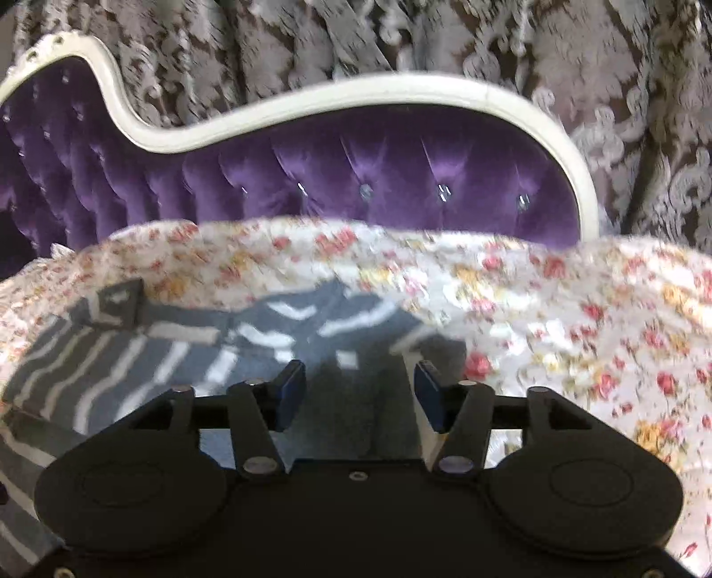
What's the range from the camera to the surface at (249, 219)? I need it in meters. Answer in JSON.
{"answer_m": 0.446}
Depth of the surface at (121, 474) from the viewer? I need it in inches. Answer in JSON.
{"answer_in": 1.7}
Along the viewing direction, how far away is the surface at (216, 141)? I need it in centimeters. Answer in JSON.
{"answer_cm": 43.6}
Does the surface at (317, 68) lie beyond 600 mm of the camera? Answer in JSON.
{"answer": false}
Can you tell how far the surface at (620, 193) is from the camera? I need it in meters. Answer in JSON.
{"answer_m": 0.351}
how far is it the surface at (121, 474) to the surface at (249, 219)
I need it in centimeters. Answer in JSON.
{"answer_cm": 44.0}
